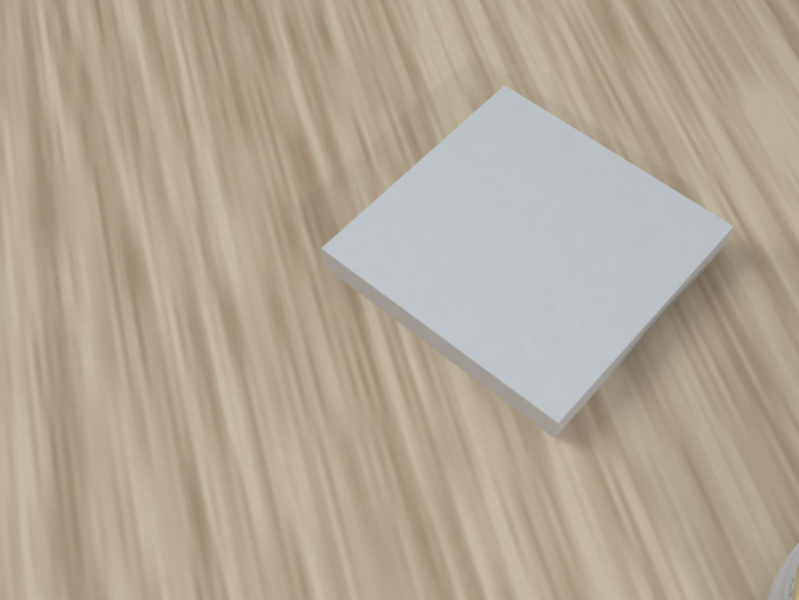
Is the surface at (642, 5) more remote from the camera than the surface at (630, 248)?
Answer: yes
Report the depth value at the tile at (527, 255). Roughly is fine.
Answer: 30 cm
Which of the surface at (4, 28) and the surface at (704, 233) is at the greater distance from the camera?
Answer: the surface at (4, 28)
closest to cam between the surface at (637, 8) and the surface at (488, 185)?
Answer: the surface at (488, 185)
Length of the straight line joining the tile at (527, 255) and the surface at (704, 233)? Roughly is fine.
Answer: 5 cm
